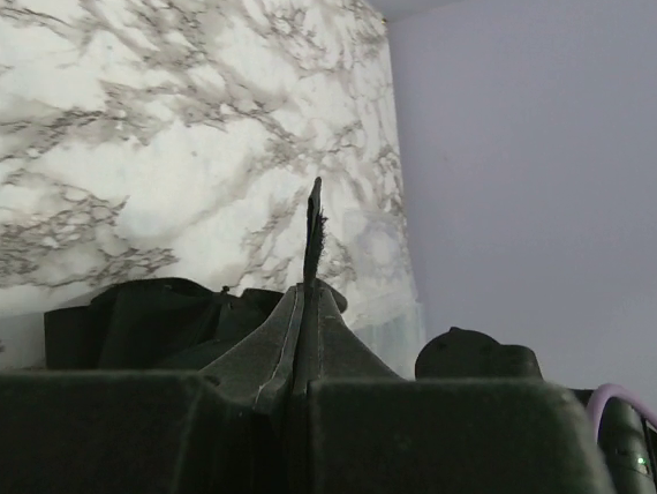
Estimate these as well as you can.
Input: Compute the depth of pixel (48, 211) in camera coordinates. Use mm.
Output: 241 millimeters
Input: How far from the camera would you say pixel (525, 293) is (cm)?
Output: 78.3 centimeters
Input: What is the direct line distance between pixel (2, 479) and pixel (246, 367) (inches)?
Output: 2.1 inches
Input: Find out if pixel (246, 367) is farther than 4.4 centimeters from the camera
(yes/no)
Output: yes
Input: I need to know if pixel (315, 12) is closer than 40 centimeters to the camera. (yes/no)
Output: no
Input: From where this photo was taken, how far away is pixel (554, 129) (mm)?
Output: 729 millimeters
